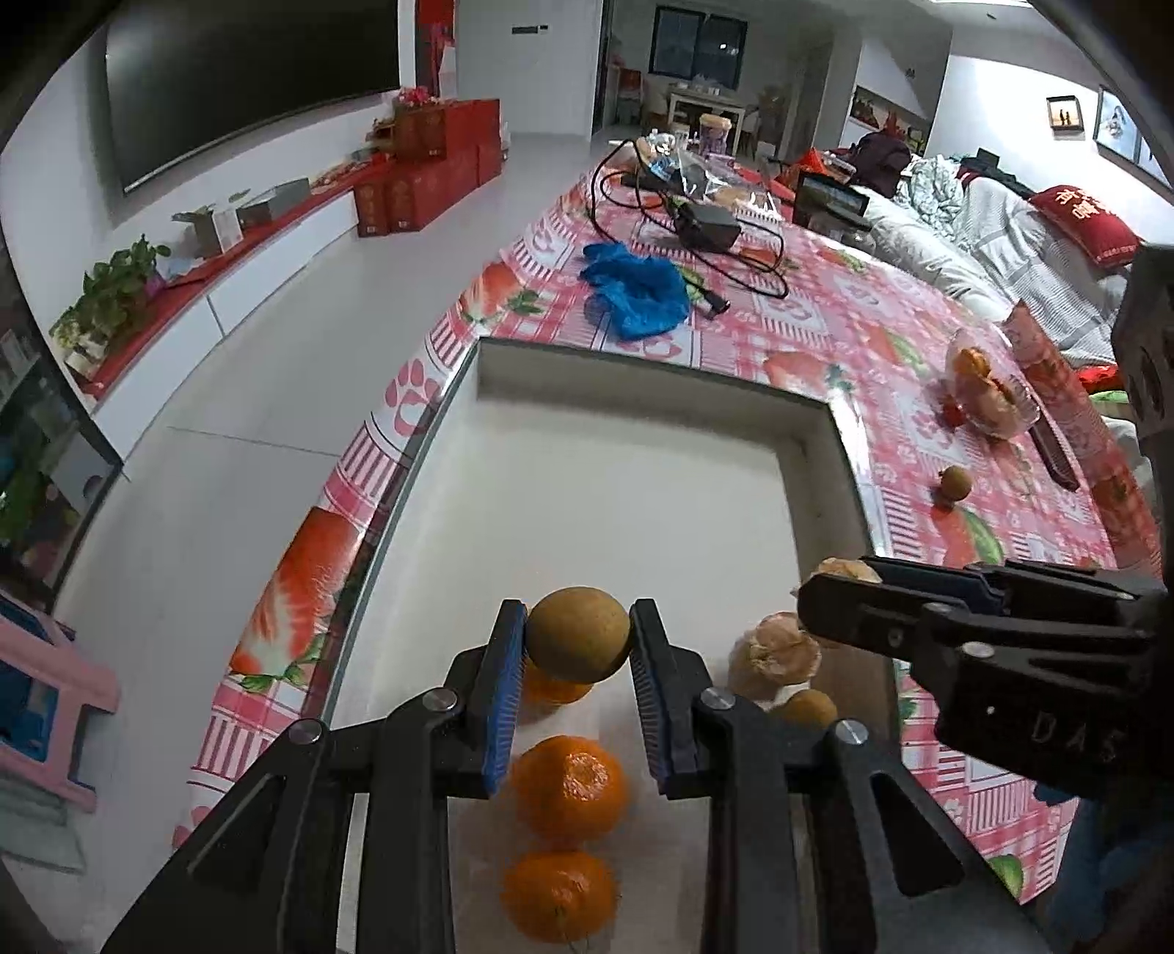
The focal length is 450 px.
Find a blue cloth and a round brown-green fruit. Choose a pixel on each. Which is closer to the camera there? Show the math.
Blue cloth: pixel (642, 293), depth ≈ 32.9 cm
Round brown-green fruit: pixel (577, 630), depth ≈ 10.1 cm
Compare the depths: 10.1 < 32.9
Closer to the camera: round brown-green fruit
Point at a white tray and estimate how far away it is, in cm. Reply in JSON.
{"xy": [629, 478], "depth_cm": 22.8}
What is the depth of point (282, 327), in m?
1.211
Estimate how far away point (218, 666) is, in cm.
62.4
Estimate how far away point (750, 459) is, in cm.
24.3
